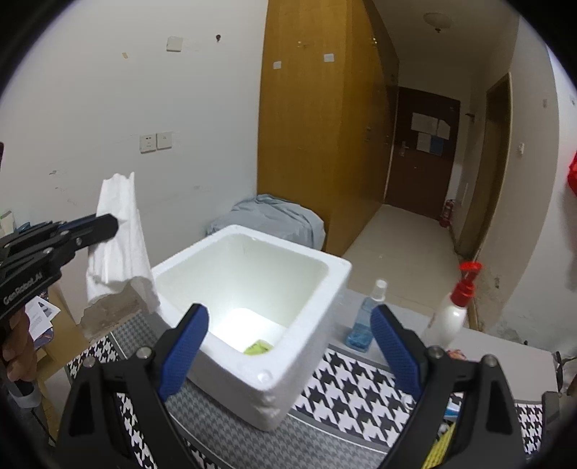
**In the actual world, the open white foam box at (x=252, y=289) is how far from point (x=309, y=200)? I need it in meters. Answer in a sentence.**
It's about 1.155 m.

**Tell me the distance from the viewpoint to the open white foam box at (x=252, y=289). I need it in meters. Answer in a sentence.**
It's roughly 0.324 m from the lens.

**By what amount is point (x=219, y=178) deeper than point (x=168, y=193)? I need it in meters. Answer in a sentence.**
That's about 0.266 m.

**Guess how far point (x=309, y=200) is from the lens. I need it in meters. Answer in a sentence.**
The depth is 1.407 m.

